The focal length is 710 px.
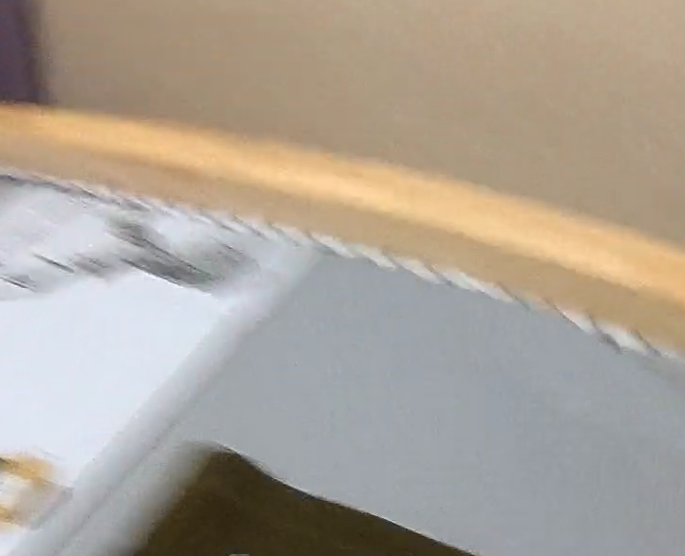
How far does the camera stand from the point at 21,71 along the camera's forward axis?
1.090 m

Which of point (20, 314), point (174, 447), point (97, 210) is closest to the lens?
point (174, 447)

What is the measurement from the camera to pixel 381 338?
0.432 metres

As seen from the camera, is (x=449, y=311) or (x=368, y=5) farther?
(x=368, y=5)

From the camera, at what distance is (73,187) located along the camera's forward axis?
63.9cm

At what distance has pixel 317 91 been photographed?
0.946 metres

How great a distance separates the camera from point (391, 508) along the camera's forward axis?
0.321 m

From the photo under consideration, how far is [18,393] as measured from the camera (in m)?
0.395

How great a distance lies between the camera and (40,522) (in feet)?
1.025

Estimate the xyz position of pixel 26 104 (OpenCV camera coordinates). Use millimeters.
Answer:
(-531, -316, 1108)

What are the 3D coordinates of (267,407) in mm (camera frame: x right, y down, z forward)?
(-41, 70, 382)

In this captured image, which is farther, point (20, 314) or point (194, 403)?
point (20, 314)

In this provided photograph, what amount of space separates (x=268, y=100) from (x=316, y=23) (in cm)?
14.0

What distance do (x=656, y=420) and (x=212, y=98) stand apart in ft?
2.742

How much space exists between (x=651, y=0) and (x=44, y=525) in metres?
0.751

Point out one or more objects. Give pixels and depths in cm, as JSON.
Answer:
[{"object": "bed", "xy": [428, 209], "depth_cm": 50.2}, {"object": "wooden rail", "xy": [332, 179], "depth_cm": 54.1}]

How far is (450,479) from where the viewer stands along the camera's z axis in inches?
13.24

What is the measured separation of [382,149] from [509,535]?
2.284 ft
